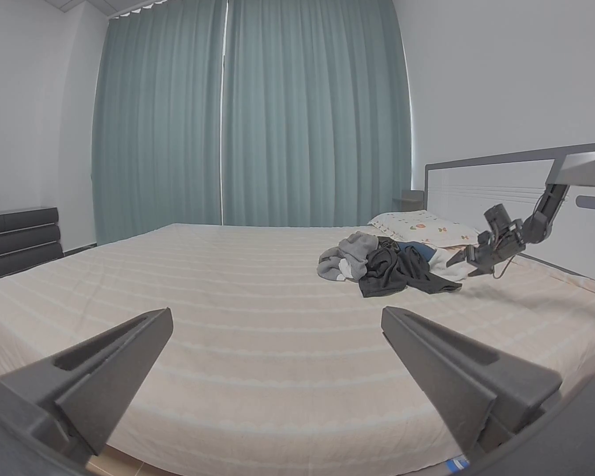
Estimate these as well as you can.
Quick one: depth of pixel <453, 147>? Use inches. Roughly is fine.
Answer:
49 in
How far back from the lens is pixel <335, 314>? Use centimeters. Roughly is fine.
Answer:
56 cm
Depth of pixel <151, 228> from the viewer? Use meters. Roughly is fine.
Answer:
2.04 m
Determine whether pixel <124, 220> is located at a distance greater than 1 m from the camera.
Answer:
yes
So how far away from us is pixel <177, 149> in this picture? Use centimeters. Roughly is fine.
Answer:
185 cm
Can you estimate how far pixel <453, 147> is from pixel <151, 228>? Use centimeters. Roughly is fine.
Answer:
265 cm
